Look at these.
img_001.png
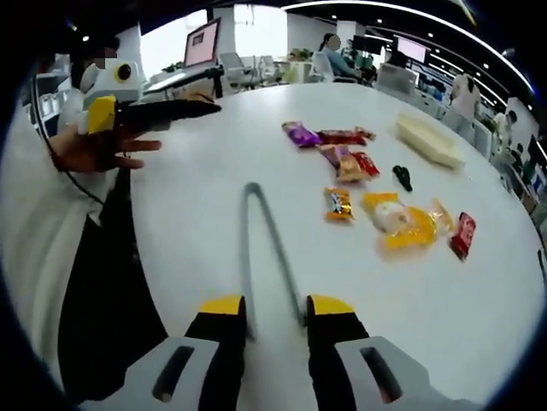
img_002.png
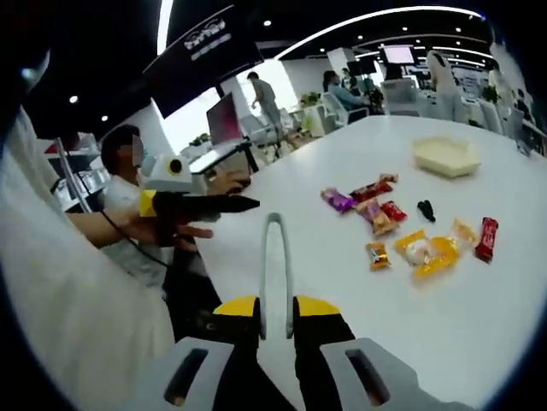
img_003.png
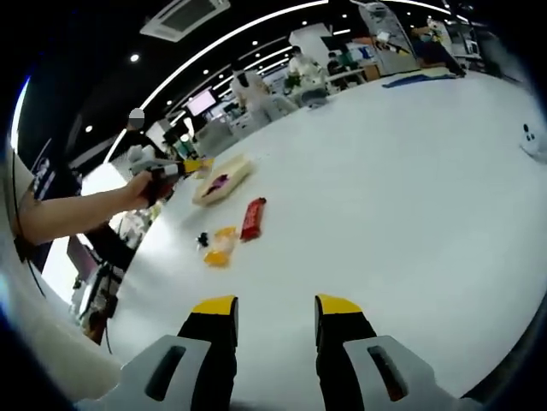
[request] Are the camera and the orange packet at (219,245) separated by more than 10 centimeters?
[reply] Yep.
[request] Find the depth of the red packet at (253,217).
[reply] 28.4 centimeters.
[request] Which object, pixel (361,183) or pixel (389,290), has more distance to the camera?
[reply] Pixel (361,183).
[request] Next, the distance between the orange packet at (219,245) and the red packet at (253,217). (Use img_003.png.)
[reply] 7.0 centimeters.
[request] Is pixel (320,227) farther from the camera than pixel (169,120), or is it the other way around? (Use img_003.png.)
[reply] Pixel (169,120).
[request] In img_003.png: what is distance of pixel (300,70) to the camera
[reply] 277.8 centimeters.
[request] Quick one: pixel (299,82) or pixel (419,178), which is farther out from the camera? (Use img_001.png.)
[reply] Pixel (299,82).
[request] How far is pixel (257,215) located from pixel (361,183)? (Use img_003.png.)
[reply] 16.5 centimeters.
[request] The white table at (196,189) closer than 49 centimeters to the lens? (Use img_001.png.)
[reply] Yep.
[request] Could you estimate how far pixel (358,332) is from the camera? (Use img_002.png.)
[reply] 14.1 centimeters.
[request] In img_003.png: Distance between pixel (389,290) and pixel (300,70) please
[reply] 394.5 centimeters.
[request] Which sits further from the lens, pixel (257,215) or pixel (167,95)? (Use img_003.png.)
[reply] Pixel (167,95).
